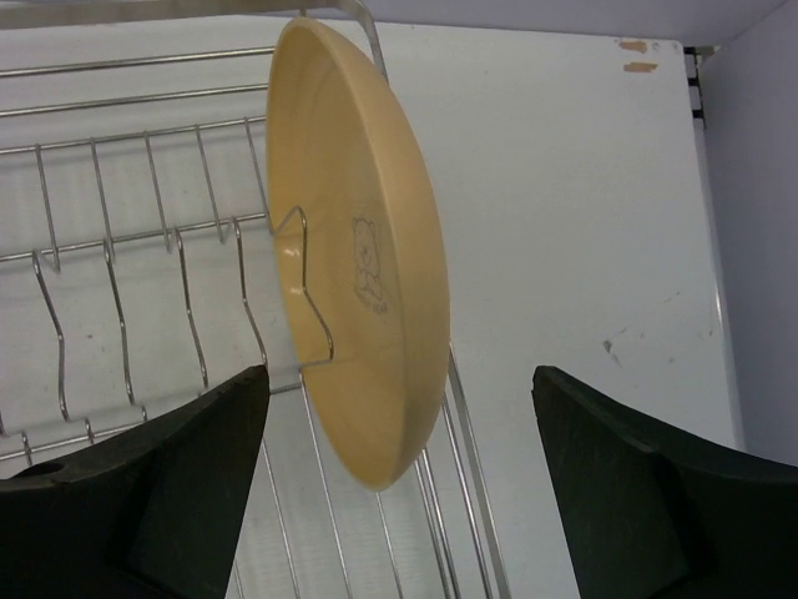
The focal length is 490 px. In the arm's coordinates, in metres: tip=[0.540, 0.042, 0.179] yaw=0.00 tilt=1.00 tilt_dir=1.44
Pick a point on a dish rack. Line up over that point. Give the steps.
Dish rack: pixel (319, 537)
Going straight down, the gripper lands at: (398, 379)
Gap right in the picture ≈ -0.018 m
Gap up in the picture ≈ -0.100 m
Picture right, in the arm's axes = (cos(yaw), sin(yaw)) = (cos(0.00), sin(0.00)) = (1.000, 0.000)
Picture up, in the arm's axes = (-sin(yaw), cos(yaw)) = (0.000, 1.000)
Move = gap right × picture right + gap up × picture up = -0.018 × (1.000, 0.000) + (-0.100) × (0.000, 1.000) = (-0.018, -0.100) m
Target = tip + move = (0.540, 0.042) + (-0.018, -0.100) = (0.522, -0.058) m
Length of the move = √((-0.018)² + (-0.100)²) = 0.102 m
Lined up before moving (within 0.02 m)? 0.102 ≥ 0.02, so no
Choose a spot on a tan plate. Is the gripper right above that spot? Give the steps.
Tan plate: pixel (344, 161)
Going straight down, the gripper lands at: (398, 379)
Gap right in the picture ≈ -0.013 m
Gap up in the picture ≈ 0.096 m
Picture right, in the arm's axes = (cos(yaw), sin(yaw)) = (cos(0.00), sin(0.00)) = (1.000, 0.000)
Picture up, in the arm's axes = (-sin(yaw), cos(yaw)) = (0.000, 1.000)
Move = gap right × picture right + gap up × picture up = -0.013 × (1.000, 0.000) + 0.096 × (0.000, 1.000) = (-0.013, 0.096) m
Target = tip + move = (0.540, 0.042) + (-0.013, 0.096) = (0.527, 0.138) m
Length of the move = √((-0.013)² + 0.096²) = 0.097 m
Lined up (within 0.02 m)? 0.097 ≥ 0.02, so no
